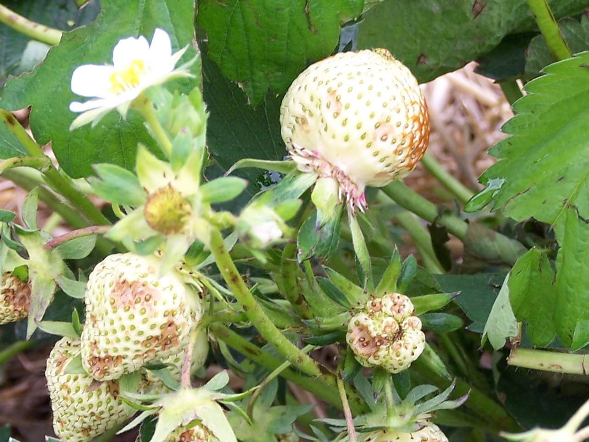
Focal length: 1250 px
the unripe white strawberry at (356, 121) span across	29 millimetres
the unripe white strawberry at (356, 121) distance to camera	231 millimetres
